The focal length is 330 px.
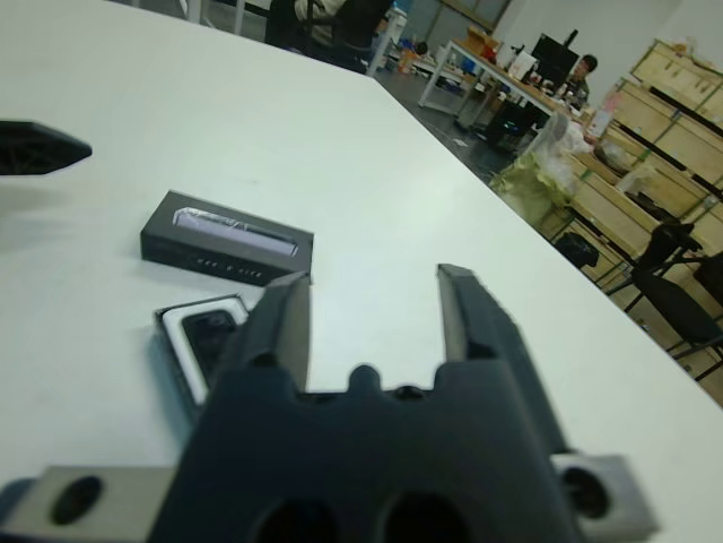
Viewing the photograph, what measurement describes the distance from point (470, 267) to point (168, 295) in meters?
0.321

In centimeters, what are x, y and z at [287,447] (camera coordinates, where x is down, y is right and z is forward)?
(2.4, -1.3, 5.1)

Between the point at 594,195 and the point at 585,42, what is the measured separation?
2.501m

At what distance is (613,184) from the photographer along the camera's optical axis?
2447 mm

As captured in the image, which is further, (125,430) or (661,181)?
(661,181)

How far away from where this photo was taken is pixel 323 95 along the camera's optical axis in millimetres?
605

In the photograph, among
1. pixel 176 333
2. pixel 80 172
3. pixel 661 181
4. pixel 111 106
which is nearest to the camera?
pixel 176 333

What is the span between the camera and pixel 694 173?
2.301 metres

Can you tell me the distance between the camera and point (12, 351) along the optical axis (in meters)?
0.163

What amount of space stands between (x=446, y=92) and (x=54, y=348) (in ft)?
16.859

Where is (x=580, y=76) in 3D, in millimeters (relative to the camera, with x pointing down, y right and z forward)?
(-2254, 2180, 3491)

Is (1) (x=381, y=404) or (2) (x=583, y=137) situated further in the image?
(2) (x=583, y=137)

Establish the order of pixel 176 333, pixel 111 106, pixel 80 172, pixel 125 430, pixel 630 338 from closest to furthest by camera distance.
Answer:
1. pixel 125 430
2. pixel 176 333
3. pixel 80 172
4. pixel 111 106
5. pixel 630 338

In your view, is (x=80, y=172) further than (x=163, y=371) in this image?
Yes

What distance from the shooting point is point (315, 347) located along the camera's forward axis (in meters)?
0.242

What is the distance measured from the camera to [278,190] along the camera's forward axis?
0.354m

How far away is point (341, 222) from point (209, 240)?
15.8 centimetres

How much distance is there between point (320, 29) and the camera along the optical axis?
6.041 feet

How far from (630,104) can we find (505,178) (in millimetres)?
1232

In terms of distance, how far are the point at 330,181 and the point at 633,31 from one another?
15.183ft

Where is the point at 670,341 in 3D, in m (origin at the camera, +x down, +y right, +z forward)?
(0.324, 1.900, 2.116)

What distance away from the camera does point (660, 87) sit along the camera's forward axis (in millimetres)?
2420

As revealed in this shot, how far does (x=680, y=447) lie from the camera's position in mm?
344
